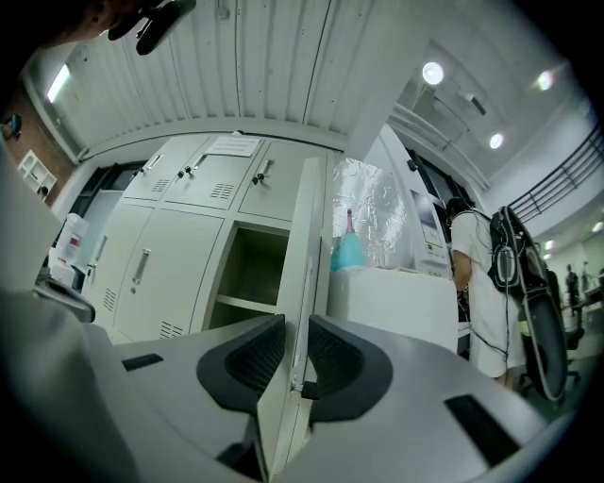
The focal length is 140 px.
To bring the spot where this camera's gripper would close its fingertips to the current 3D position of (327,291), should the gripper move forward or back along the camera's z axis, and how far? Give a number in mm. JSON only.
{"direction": "forward", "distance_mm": 264}

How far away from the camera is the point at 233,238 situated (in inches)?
15.37

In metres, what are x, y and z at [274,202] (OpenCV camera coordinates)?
(-0.077, -0.136, 0.435)

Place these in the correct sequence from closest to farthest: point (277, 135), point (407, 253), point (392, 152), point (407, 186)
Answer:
point (407, 253)
point (277, 135)
point (407, 186)
point (392, 152)

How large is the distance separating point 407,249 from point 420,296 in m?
0.259

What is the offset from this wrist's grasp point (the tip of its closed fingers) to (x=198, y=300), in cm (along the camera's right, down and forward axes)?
(-23.6, 8.1, 18.6)

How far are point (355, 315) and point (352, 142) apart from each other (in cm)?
157.1

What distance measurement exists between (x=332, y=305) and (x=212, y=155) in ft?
2.326

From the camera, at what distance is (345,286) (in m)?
0.331

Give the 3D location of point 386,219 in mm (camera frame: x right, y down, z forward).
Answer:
(390, -116, 569)

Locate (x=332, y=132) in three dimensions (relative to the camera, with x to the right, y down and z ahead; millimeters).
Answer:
(385, -1278, 1345)

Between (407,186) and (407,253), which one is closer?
(407,253)

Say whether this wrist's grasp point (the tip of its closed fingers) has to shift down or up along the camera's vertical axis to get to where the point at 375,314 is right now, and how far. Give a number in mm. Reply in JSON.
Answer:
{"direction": "down", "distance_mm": 110}

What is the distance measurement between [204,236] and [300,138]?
58.63 inches

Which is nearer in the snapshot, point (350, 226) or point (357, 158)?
point (350, 226)

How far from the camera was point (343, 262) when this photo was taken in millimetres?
393

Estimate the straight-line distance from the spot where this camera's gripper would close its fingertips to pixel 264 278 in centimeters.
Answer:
45.2

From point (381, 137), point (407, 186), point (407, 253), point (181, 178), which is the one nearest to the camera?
point (181, 178)

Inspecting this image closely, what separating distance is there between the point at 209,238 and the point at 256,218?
0.145 m

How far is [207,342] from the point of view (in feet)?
0.184

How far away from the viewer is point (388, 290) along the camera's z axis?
12.67 inches

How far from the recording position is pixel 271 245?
1.608ft

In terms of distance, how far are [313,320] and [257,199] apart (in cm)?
41.3

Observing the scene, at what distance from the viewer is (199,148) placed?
0.498 metres

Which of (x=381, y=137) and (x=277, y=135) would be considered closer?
(x=277, y=135)

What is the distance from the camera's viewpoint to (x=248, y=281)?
520 millimetres

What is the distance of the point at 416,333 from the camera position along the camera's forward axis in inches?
11.18
